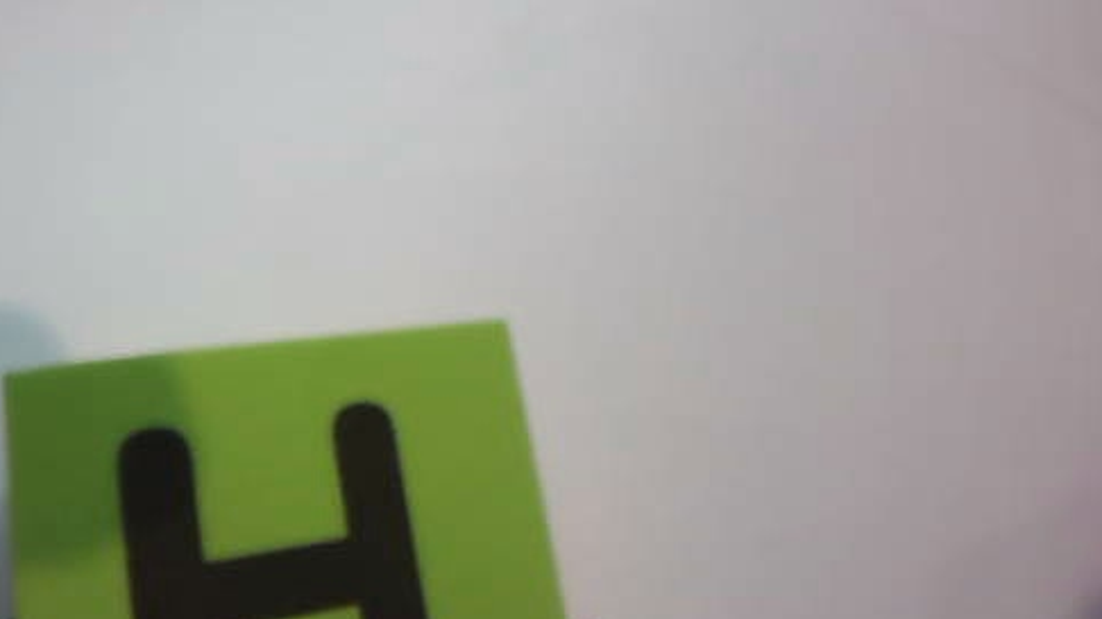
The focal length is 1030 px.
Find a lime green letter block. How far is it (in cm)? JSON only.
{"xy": [284, 567], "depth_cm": 9.0}
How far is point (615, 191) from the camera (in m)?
0.17
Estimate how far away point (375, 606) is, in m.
0.09
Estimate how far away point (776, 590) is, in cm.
15.8
